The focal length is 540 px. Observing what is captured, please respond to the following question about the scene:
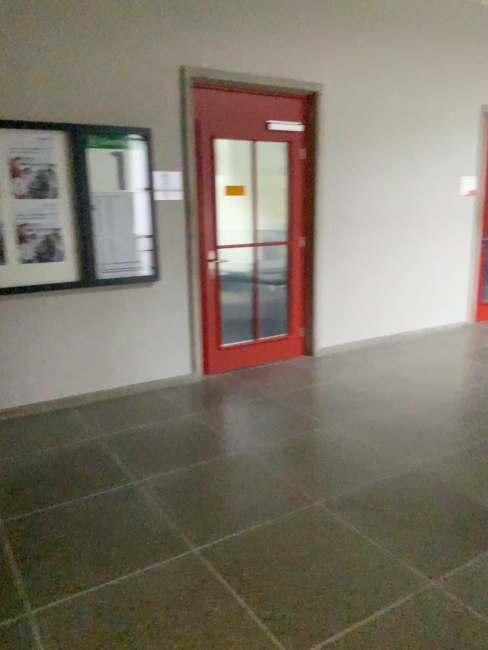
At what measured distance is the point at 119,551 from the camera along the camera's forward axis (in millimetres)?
2297

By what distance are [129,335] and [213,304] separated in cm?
74

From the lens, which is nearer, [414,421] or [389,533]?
[389,533]

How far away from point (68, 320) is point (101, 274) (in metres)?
0.41

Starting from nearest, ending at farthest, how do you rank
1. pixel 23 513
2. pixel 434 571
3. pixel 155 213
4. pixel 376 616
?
pixel 376 616, pixel 434 571, pixel 23 513, pixel 155 213

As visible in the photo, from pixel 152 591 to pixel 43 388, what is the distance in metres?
2.23

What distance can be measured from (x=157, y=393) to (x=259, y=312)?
1.28 m

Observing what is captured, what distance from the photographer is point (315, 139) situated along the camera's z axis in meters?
4.81

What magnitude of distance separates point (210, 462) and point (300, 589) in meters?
1.12

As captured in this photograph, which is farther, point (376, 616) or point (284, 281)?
point (284, 281)

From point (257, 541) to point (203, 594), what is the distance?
38 cm

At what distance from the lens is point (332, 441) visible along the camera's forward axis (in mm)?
3328

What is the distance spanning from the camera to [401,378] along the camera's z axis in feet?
14.7

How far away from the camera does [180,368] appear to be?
446 centimetres

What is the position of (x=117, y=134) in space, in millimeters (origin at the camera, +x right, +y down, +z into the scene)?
(-905, -1317, 3877)

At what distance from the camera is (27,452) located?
3240 millimetres

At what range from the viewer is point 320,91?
469 cm

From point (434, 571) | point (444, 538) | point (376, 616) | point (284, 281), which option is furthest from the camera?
point (284, 281)

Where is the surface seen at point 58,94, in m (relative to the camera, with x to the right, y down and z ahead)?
(-1.24, -1.51, 3.63)

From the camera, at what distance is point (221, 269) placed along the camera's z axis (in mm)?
4902

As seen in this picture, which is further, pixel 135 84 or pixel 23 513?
pixel 135 84

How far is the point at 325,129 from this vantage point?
4.86m

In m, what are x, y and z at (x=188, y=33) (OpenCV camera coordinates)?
(-0.41, -2.13, 4.03)
